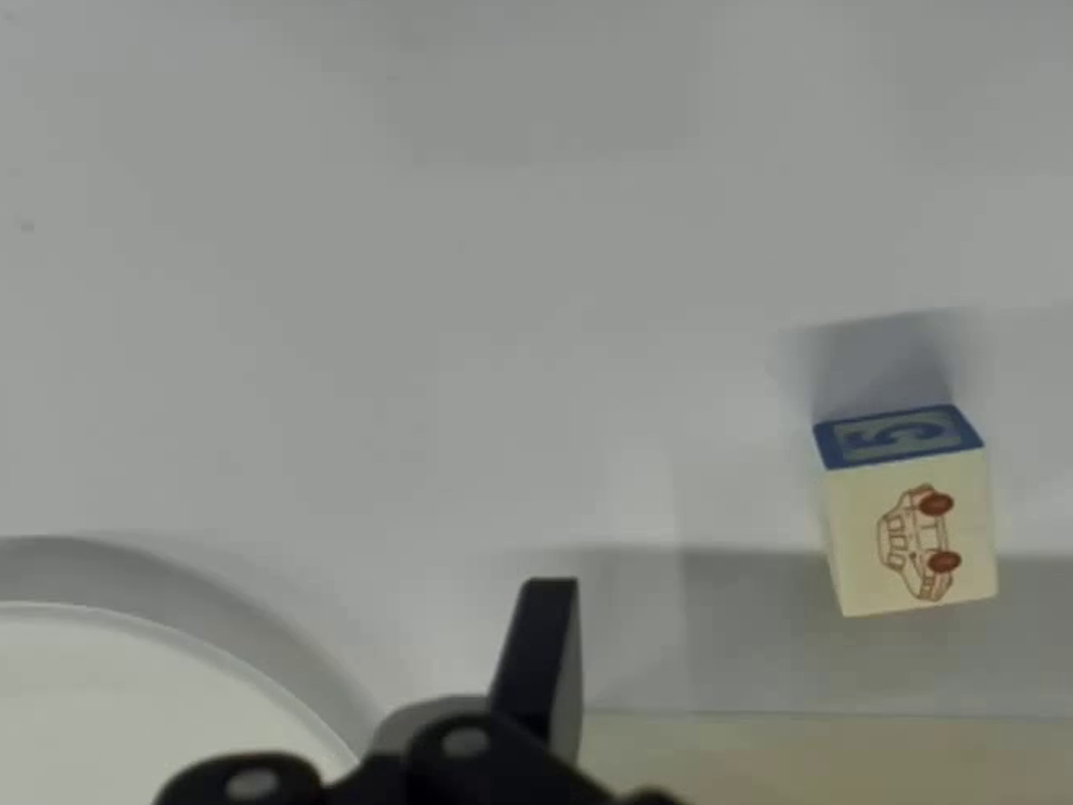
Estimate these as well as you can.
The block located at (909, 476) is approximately 1.2 inches in width.
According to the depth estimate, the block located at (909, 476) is 8.6 inches from the camera.
